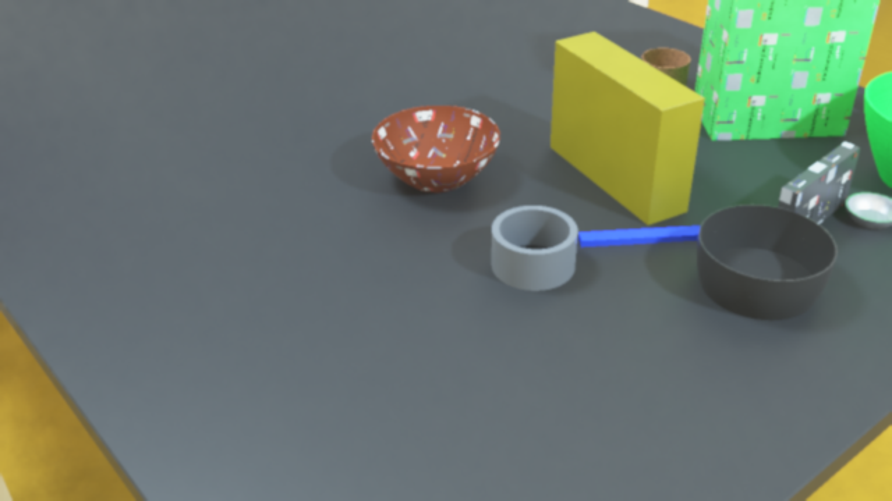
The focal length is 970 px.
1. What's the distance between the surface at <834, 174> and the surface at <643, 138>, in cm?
Roughly 21.8cm.
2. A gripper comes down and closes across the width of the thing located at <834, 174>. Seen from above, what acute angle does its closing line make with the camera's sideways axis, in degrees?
Roughly 47 deg.
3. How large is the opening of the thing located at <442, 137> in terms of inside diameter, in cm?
Roughly 15.3cm.
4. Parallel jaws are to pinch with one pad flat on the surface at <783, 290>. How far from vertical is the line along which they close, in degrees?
Roughly 88 deg.
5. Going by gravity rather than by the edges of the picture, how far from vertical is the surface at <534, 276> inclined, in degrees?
Roughly 0 deg.
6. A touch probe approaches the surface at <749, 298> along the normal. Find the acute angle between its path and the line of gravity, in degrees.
Roughly 82 deg.
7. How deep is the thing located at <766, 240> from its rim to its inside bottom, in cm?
Roughly 5.2cm.
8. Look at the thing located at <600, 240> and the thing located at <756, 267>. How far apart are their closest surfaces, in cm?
Roughly 2.5cm.
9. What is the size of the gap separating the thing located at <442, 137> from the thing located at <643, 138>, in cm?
Roughly 8.5cm.
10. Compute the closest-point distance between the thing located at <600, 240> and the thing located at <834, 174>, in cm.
Roughly 6.5cm.
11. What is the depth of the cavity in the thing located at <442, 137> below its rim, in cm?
Roughly 5.4cm.
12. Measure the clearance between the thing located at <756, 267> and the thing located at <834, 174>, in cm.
Roughly 0.6cm.
